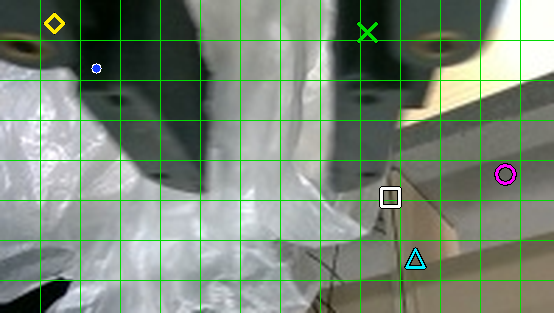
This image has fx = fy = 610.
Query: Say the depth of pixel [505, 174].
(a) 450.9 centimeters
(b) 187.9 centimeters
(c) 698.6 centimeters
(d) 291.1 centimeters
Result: (b)
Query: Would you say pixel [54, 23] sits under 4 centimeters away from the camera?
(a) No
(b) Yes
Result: (a)
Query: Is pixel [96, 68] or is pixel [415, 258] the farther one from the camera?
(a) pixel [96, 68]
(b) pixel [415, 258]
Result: (b)
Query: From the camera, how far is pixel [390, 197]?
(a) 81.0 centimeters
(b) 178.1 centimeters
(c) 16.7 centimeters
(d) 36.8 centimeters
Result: (b)
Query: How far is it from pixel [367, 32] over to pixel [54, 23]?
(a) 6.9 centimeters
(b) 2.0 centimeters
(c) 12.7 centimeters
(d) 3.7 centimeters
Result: (d)
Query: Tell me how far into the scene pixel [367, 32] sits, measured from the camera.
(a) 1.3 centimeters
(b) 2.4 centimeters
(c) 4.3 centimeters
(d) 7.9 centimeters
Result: (d)
